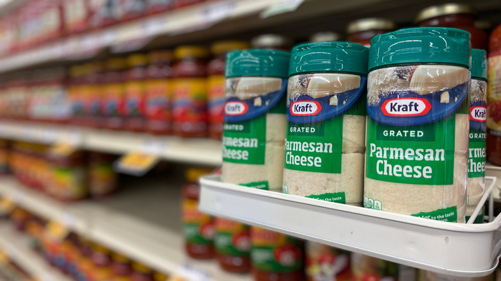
Q1. What does the glass jar of sauce @ (218, 83) measure lengthwise (m)? A rough figure will do. Digits only.
A1. 0.15

Q2. Do you know how wide the product label @ (414, 123) is (m)? A rough figure will do. Digits only.
A2. 0.07

Q3. Measure the green plastic lid @ (420, 47) for me, longest side. (Unit: m) A rough figure will do. Digits only.
A3. 0.07

Q4. What is the distance between the camera and the green label panel @ (412, 153) (m)? A rough figure will do. Digits only.
A4. 0.33

